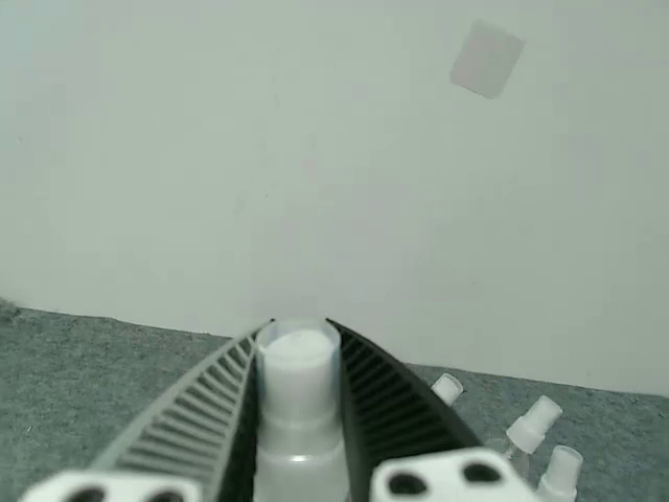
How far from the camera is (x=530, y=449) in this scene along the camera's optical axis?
0.357 metres

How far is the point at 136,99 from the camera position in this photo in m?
0.422

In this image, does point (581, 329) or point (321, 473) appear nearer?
point (321, 473)

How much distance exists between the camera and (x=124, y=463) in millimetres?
77

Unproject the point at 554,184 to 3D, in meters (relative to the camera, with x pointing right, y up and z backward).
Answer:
(0.242, 0.074, -0.516)

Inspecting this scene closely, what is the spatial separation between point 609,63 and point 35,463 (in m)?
0.611

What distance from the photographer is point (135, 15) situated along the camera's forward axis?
0.390 metres

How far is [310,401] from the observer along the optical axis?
4.43 inches

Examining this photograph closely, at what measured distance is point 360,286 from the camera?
0.548m

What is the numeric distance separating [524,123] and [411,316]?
0.251 m

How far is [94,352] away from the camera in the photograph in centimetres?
47.0

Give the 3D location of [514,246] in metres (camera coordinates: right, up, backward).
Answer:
(0.211, 0.008, -0.549)

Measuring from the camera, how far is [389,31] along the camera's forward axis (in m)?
0.421

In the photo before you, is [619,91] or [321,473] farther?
[619,91]

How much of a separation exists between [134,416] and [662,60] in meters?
0.606

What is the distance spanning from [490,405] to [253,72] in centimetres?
46.7

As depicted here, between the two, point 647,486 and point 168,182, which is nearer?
point 168,182

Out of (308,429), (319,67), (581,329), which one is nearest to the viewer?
(308,429)

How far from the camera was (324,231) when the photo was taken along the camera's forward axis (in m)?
0.509

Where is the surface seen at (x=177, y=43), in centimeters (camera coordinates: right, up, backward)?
(-13.3, 17.9, -40.4)

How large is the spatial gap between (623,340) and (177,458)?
71.2 centimetres

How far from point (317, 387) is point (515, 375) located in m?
0.612

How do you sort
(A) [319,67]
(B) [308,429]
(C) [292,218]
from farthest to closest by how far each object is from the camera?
(C) [292,218] > (A) [319,67] > (B) [308,429]
